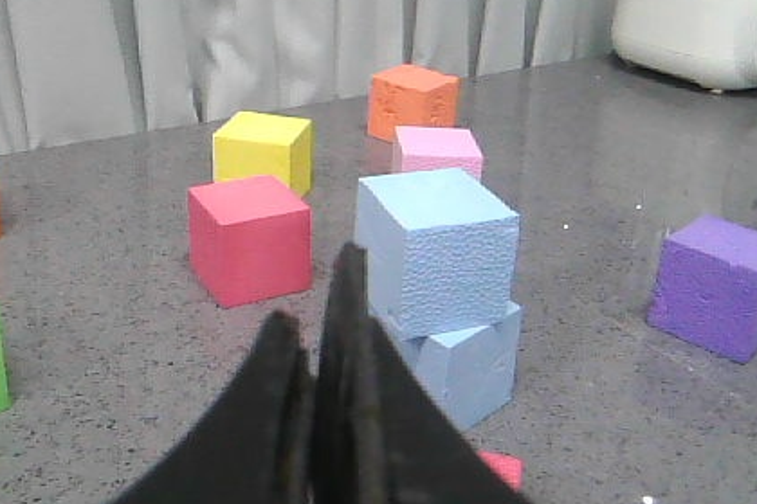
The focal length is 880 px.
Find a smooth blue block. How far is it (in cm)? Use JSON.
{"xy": [435, 234], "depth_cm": 40.7}
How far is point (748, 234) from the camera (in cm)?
54.7
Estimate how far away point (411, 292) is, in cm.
41.6
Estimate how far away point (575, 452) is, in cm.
44.5
